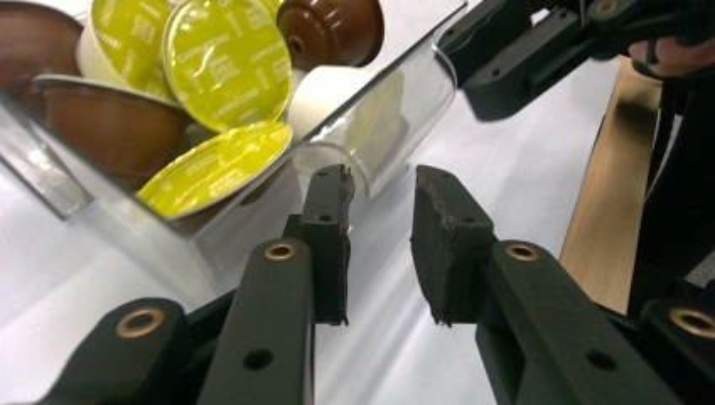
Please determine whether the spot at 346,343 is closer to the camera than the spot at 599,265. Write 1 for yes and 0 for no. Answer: 1
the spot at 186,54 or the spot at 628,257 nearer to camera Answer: spot at 186,54
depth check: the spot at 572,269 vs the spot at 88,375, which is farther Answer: spot at 572,269
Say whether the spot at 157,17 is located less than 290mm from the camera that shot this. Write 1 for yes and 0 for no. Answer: 1
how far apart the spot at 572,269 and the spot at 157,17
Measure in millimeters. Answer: 227
